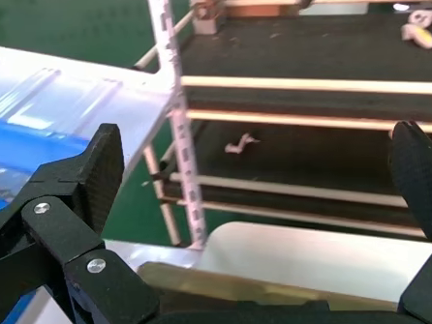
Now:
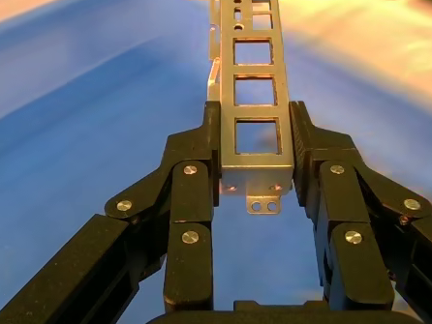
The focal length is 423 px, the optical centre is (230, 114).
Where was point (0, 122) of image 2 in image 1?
out of view
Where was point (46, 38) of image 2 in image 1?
out of view
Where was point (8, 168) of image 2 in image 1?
out of view
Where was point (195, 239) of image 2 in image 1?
on the gripper
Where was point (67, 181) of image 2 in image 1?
out of view
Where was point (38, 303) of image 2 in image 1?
on the gripper
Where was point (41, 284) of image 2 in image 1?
on the gripper
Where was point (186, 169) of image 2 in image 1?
on the gripper
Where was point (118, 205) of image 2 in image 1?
on the gripper
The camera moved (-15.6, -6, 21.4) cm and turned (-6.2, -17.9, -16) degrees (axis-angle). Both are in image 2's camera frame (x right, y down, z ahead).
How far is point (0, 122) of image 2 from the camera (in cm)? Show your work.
Same point in image 1: out of view, so can't triangulate
Estimated depth ≈ 33.9 cm
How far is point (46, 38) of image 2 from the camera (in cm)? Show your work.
Same point in image 1: out of view, so can't triangulate
Estimated depth ≈ 35.3 cm
